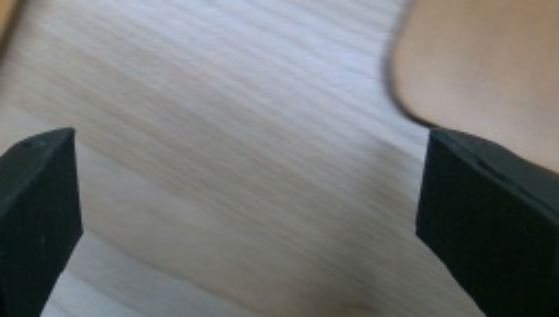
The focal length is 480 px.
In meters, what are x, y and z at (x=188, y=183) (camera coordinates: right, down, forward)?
(-0.023, 0.006, 0.118)

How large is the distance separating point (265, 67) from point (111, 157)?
0.04 metres

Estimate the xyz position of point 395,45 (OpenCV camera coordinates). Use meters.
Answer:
(0.028, -0.028, 0.120)

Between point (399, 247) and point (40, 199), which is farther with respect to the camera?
point (399, 247)

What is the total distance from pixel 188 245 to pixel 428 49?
0.247 ft

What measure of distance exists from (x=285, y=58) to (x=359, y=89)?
0.064 feet

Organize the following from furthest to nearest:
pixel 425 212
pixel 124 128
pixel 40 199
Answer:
1. pixel 124 128
2. pixel 425 212
3. pixel 40 199

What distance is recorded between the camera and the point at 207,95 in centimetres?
11.8

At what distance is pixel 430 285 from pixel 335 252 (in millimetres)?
23

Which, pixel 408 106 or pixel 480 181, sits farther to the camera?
pixel 408 106

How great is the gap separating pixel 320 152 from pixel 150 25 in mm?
53

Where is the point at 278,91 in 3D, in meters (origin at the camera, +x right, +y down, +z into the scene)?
(-0.001, -0.017, 0.119)

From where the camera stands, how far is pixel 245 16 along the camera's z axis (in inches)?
4.65

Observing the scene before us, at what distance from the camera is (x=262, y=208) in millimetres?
119

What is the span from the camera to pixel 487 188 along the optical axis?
0.262 feet

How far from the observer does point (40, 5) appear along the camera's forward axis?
0.381ft

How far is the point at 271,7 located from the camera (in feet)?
0.39

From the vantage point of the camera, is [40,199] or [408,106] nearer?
[40,199]

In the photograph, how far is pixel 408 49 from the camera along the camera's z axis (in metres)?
0.12

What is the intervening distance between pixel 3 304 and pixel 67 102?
67 millimetres

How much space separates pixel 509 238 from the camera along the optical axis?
77 millimetres

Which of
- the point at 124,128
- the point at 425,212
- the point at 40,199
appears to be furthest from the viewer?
the point at 124,128

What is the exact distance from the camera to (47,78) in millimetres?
117
